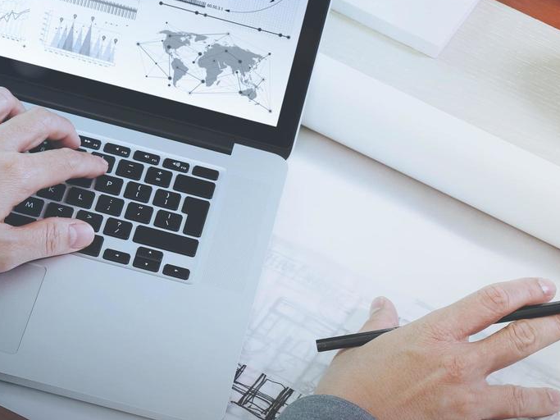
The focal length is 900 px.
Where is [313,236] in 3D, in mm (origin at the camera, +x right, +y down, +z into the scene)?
(31, 24, 821)

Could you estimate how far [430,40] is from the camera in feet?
2.74

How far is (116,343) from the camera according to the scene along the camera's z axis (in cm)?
72

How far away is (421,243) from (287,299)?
0.14 metres

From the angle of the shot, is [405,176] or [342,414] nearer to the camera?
[342,414]

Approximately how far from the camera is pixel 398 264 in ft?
2.66

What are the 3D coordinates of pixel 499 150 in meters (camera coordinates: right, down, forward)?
(0.20, -0.05, 0.80)

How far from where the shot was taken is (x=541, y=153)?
31.2 inches

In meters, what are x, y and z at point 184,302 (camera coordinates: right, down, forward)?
(-0.08, 0.08, 0.74)

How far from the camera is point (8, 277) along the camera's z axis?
741 mm

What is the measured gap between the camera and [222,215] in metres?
0.79

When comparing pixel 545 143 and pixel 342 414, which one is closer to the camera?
pixel 342 414

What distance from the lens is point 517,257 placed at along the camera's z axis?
2.70ft

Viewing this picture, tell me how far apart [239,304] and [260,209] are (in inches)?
3.7

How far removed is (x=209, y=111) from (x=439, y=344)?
11.6 inches

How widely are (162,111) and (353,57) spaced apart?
18 cm

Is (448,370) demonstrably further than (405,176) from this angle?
No

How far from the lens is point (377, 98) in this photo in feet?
2.69

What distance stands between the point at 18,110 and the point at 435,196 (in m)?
0.40

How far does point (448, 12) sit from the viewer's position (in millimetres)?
863

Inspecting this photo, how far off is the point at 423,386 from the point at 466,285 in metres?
0.13
